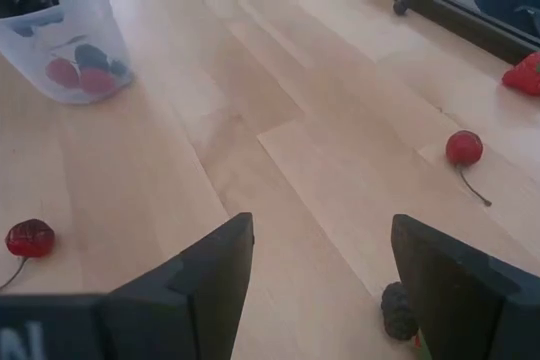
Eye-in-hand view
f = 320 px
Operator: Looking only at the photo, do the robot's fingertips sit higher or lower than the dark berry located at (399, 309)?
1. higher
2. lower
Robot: 1
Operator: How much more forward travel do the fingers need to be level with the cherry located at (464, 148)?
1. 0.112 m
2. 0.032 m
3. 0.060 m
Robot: 1
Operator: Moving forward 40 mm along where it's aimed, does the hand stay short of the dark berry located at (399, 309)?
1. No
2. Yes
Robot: 1
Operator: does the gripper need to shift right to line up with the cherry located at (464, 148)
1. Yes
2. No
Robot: 1
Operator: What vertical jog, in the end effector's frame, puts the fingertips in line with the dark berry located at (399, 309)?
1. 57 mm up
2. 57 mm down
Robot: 2
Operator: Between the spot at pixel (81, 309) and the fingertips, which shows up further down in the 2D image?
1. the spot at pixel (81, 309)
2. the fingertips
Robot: 1
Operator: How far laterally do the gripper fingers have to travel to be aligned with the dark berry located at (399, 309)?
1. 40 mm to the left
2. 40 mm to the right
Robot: 2
